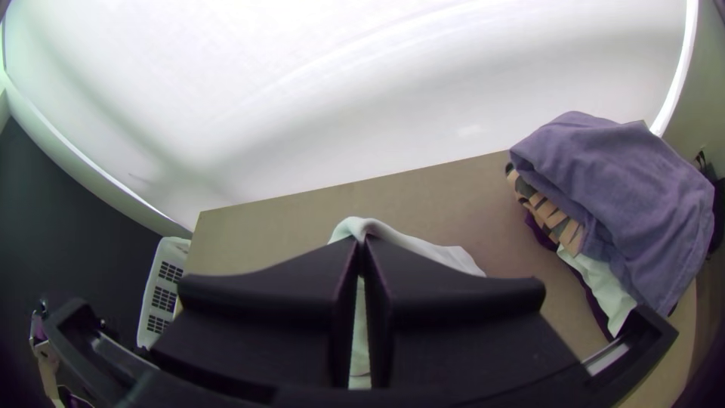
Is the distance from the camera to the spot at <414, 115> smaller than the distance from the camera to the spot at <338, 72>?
no

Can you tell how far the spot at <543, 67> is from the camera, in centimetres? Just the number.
32.3

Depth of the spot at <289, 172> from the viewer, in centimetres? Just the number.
59.7

